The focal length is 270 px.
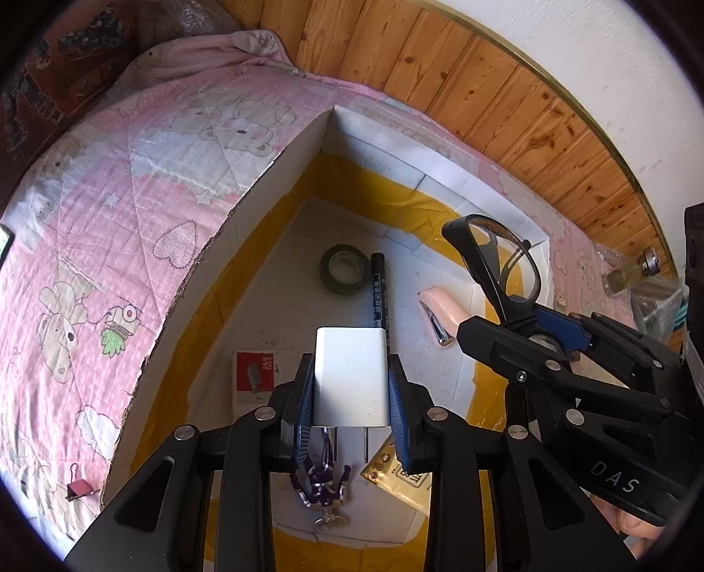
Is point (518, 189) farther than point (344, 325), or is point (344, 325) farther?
point (518, 189)

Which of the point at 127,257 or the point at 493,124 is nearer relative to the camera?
the point at 127,257

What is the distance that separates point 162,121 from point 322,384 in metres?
0.421

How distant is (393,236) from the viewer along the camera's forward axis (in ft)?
0.926

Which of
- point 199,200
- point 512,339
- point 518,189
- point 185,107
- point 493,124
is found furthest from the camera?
point 518,189

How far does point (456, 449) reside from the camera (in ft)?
0.202

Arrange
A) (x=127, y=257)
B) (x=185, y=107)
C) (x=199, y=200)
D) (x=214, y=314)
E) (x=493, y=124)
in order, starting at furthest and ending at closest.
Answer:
(x=493, y=124), (x=185, y=107), (x=199, y=200), (x=127, y=257), (x=214, y=314)

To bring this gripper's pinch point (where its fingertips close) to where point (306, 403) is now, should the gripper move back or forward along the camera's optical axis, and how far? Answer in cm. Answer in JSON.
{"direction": "back", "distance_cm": 4.4}

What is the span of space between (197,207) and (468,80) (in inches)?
18.53

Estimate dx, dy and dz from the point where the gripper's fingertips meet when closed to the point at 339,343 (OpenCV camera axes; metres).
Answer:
(-0.003, -0.014, -0.020)

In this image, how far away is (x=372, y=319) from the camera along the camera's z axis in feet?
0.829

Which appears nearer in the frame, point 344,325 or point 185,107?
point 344,325

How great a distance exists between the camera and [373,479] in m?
0.175

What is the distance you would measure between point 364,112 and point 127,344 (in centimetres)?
45.8

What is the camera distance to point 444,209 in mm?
226

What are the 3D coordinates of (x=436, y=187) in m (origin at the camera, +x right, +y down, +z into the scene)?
(0.074, -0.088, 0.208)

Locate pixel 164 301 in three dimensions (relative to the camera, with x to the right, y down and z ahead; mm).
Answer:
(-163, 8, 202)

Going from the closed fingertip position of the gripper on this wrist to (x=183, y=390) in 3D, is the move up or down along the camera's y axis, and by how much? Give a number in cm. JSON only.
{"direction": "down", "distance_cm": 2.6}

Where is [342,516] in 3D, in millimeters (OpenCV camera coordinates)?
(-6, 194, 176)

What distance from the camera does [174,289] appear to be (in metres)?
0.208

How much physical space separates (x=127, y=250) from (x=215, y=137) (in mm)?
184

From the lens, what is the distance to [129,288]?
0.193m

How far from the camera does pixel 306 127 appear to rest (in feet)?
0.492

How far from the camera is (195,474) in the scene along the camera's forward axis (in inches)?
2.07

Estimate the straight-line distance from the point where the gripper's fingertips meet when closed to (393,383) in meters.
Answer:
0.037

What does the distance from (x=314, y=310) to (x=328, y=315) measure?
0.013m

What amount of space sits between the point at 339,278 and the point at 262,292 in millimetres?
72
